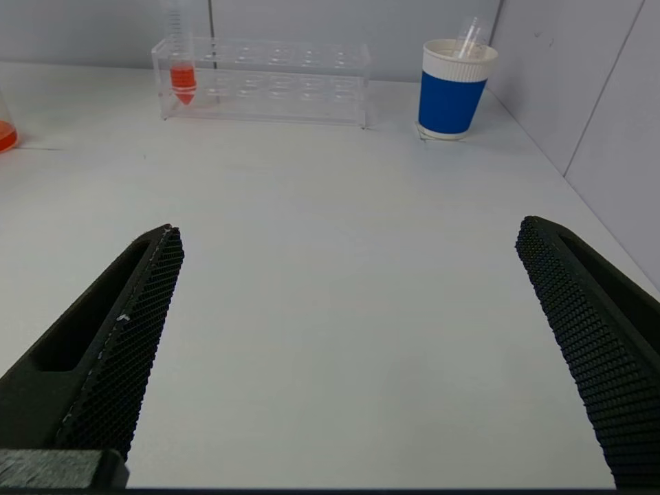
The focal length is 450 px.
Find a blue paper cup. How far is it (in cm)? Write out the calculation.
Pixel: (454, 78)
Endpoints: (454, 139), (459, 59)
Apparent size = sqrt((459 - 454)^2 + (139 - 59)^2) = 80 px
Actual size: about 8.6 cm
Distance = focal length * actual size / apparent size = 450 * 8.6 / 80 = 48.4 cm
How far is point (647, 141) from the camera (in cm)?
34.2
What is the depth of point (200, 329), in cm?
27.5
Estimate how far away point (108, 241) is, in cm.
33.6
